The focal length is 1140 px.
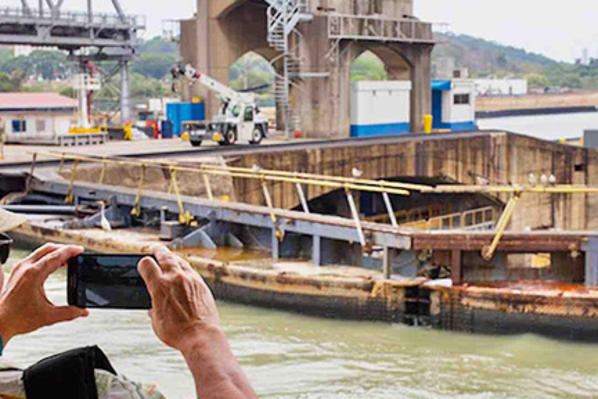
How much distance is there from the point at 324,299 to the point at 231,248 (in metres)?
3.38

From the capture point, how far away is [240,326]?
46.1 ft

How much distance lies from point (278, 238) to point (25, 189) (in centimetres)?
719

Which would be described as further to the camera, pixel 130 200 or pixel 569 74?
pixel 569 74

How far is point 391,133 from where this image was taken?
39220 millimetres

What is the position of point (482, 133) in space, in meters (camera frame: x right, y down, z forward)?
(6.05, -2.17, 38.16)

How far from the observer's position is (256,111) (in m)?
33.5

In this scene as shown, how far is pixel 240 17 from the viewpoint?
40831 mm

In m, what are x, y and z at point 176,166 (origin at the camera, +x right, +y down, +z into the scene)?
(-2.11, -0.56, 19.62)

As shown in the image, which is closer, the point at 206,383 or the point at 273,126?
the point at 206,383

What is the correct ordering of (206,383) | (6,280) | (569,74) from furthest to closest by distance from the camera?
(569,74) > (6,280) > (206,383)

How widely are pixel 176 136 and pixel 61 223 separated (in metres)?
21.1

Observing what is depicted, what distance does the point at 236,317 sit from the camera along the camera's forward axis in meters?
14.4

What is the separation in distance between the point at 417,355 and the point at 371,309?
138cm

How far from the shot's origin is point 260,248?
17.3 meters

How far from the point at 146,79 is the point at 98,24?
18.7 meters

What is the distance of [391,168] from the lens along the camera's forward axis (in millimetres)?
33521

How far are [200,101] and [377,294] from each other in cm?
2511

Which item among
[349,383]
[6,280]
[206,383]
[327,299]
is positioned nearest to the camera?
[206,383]

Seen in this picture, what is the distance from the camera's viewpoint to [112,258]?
1867 mm

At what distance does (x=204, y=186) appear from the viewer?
24286 mm

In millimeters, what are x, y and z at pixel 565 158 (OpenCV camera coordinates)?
(8473, -1293, 36925)

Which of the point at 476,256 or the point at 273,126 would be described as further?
the point at 273,126
